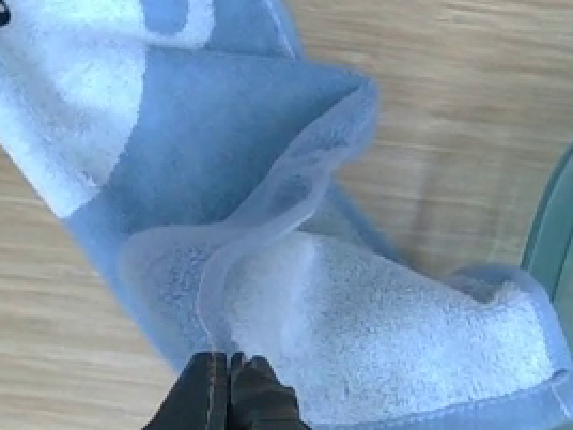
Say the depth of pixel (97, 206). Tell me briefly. Pixel (97, 206) is at a depth of 32.9 centimetres.
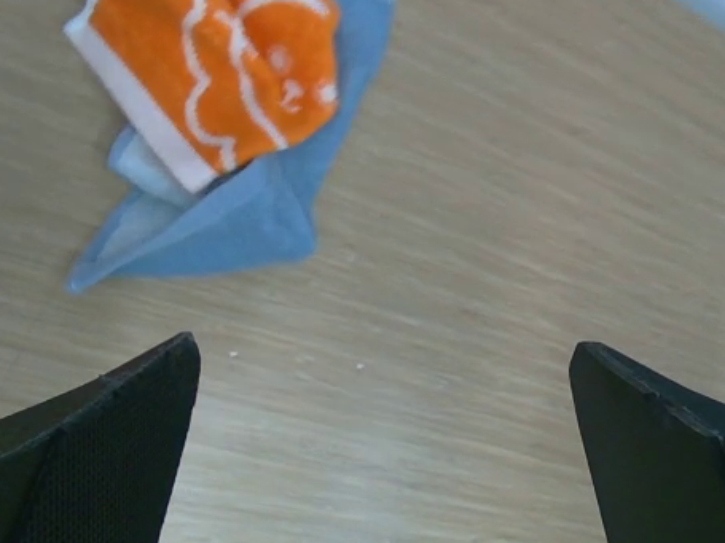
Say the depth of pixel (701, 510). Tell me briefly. Pixel (701, 510) is at a depth of 8.5 centimetres.
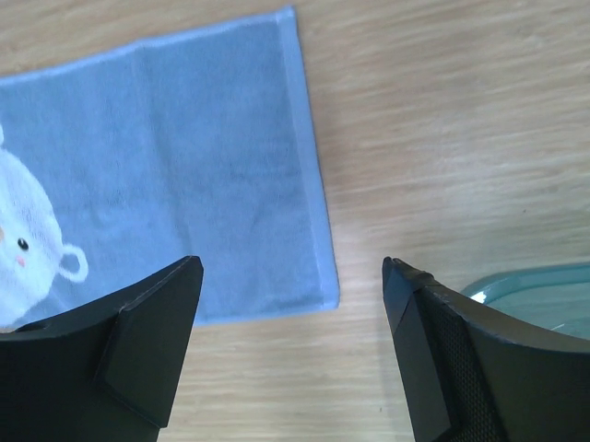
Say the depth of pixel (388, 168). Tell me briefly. Pixel (388, 168) is at a depth of 27.9 centimetres.
